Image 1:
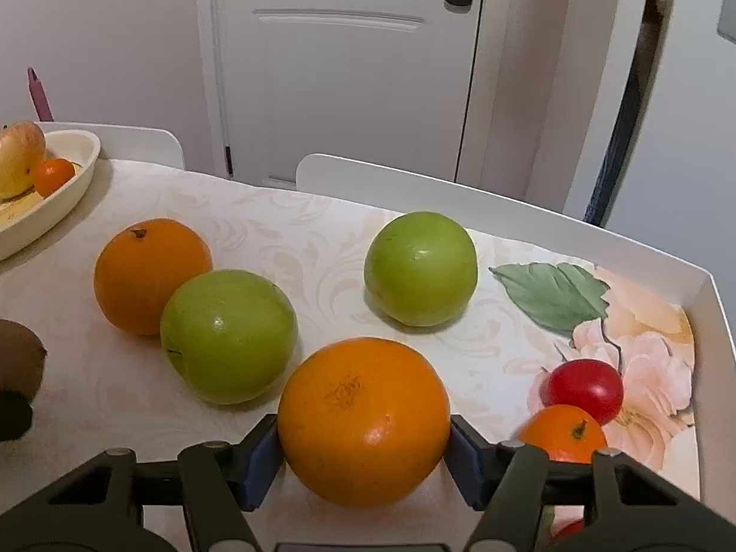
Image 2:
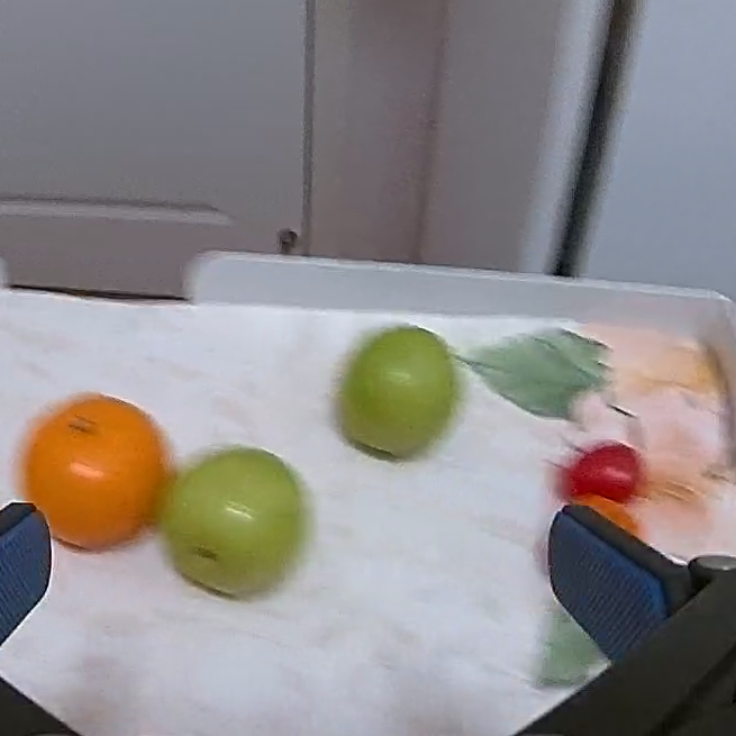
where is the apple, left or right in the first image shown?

left

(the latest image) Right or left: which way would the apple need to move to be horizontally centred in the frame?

right

